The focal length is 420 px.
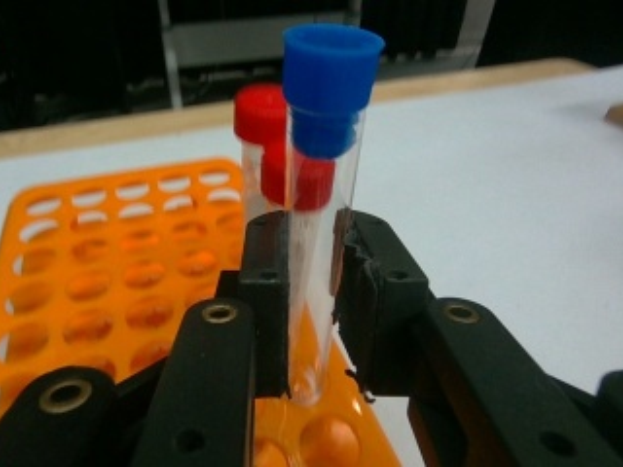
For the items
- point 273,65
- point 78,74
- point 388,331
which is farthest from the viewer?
point 273,65

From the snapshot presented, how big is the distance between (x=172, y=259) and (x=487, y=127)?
34.8 cm

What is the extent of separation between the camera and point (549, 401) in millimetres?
55

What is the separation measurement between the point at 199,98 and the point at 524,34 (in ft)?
4.196

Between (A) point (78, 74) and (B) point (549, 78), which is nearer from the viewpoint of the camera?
(B) point (549, 78)

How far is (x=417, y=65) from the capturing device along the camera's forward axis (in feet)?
7.927

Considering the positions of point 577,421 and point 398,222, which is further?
point 398,222

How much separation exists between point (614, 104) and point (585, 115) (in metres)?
0.056

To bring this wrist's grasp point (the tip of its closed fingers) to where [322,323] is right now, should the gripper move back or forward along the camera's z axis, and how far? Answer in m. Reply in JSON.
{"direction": "back", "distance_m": 0.023}

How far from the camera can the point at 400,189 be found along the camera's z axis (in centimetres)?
32.4

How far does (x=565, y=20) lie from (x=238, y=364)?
4.920 feet

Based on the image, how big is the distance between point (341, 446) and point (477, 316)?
0.074 meters

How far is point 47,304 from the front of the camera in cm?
15.5

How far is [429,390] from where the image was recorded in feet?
0.239

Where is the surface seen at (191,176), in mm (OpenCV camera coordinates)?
(-68, -32, 233)

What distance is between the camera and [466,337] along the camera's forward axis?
67mm

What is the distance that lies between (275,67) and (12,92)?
120.6 cm

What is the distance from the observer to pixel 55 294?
15.9 centimetres

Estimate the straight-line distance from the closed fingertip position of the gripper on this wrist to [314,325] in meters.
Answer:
0.026

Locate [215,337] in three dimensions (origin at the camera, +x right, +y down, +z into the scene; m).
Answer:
(-0.015, 0.016, 0.065)

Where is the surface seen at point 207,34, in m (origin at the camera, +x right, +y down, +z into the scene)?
(-0.395, -0.756, 1.561)

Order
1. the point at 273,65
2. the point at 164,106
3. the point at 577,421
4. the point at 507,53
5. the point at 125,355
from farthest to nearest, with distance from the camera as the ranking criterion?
1. the point at 273,65
2. the point at 164,106
3. the point at 507,53
4. the point at 125,355
5. the point at 577,421

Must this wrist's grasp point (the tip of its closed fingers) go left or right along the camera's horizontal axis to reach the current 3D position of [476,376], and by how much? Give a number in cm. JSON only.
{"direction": "right", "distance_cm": 2.2}

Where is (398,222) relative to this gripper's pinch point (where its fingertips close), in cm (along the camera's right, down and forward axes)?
(5.7, -1.4, 17.9)

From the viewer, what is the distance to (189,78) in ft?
6.619

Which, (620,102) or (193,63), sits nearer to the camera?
(620,102)

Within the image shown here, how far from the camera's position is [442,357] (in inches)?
2.58
